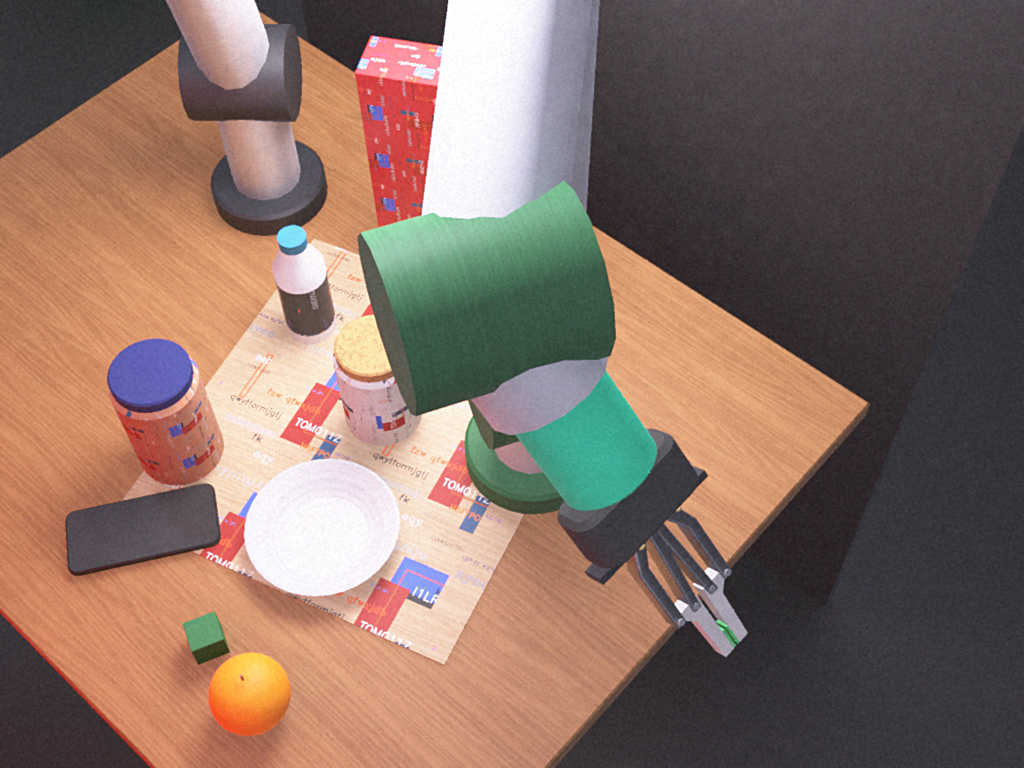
Question: Tell me the distance from the camera to the phone at x=142, y=529.
Answer: About 1.3 meters.

Question: From where this photo was taken, how far away is point x=121, y=546?
Answer: 1.3 meters, roughly.

Question: What's the camera's distance to the jar at x=370, y=386?
Answer: 1.3 meters or so.

Question: The plate at x=322, y=527 — depth?
Answer: Estimated at 1.3 meters.

Question: What's the depth to point x=750, y=78?
Answer: About 1.4 meters.

Question: In this picture, how far from the camera is point x=429, y=82?
Answer: Close to 1.3 meters.

Question: Which is further into the scene, point x=95, y=630 or point x=128, y=758?
Answer: Point x=128, y=758 is further.

